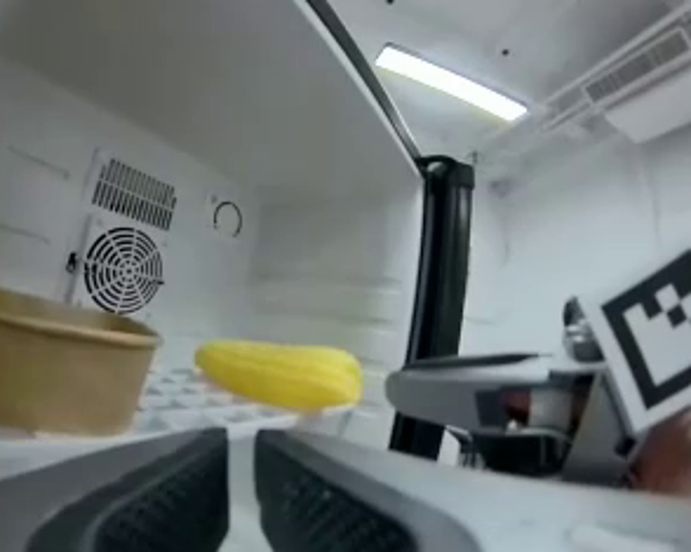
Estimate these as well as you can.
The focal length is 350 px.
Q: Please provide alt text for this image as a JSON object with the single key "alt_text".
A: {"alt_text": "A gripper's view into a white refrigerated compartment containing a yellow object and a brown tub."}
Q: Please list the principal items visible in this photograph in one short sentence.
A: The photograph shows a yellow corn-like object, a brown tub, vents on a white wall, a ceiling light, a black-and-white marker and dark gripper fingers.
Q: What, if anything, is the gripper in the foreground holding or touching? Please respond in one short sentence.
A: The gripper does not appear to be holding anything.
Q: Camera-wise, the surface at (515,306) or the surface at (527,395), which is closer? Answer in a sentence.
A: Comparing how far the surface at (515,306) and the surface at (527,395) are from the camera, the nearer is the surface at (527,395).
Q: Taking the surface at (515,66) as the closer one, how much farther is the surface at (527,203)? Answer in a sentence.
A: The front-to-back separation from the surface at (515,66) back to the surface at (527,203) is 1.26 meters.
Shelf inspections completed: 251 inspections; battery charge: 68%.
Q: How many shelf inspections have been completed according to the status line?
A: 251 inspections
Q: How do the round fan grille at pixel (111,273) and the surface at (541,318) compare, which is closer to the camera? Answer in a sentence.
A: Of the two, the round fan grille at pixel (111,273) and the surface at (541,318), the one nearest the camera is the round fan grille at pixel (111,273).
